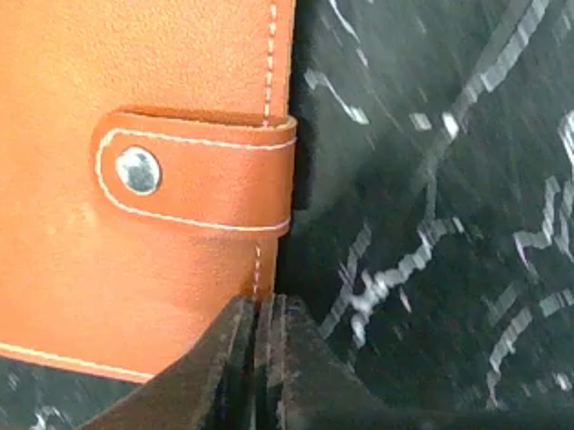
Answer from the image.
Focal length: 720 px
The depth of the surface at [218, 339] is 0.11 m.
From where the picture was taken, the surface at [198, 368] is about 0.10 m away.
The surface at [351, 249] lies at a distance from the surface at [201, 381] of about 0.06 m.
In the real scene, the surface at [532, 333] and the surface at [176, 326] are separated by 0.07 m, point to point.
